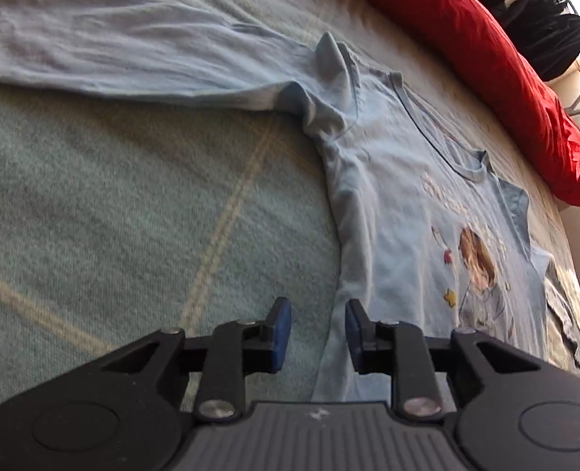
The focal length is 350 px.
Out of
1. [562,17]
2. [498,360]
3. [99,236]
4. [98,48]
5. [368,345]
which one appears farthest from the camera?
[562,17]

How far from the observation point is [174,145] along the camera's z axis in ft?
0.516

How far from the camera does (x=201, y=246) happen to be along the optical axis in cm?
14.5

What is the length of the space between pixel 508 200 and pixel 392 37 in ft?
0.997

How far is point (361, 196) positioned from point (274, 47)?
14.2 cm

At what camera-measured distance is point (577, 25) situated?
1.081 m

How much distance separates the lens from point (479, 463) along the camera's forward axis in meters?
0.043

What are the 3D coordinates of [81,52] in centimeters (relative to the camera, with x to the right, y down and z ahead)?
(-11.3, -9.4, 14.1)

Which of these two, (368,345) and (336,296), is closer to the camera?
(368,345)

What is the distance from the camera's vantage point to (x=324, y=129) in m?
0.219

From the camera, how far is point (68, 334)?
0.099 m

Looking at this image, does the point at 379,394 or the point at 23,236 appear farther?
the point at 379,394

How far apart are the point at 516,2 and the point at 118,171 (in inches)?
62.91

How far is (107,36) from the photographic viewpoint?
15.5 cm

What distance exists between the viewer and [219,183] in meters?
0.164

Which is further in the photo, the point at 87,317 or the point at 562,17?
the point at 562,17

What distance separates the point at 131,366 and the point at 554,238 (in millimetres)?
774

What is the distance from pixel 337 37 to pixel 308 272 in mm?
295

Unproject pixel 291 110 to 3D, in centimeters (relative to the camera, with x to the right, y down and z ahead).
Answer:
(0.0, -8.2, 21.9)

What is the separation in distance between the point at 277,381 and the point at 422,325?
0.096 meters

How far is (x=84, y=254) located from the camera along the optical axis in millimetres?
114

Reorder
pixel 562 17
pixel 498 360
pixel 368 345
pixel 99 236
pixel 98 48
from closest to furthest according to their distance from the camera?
pixel 498 360 → pixel 368 345 → pixel 99 236 → pixel 98 48 → pixel 562 17

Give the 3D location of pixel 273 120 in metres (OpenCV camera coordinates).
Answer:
(-0.011, -0.070, 0.206)
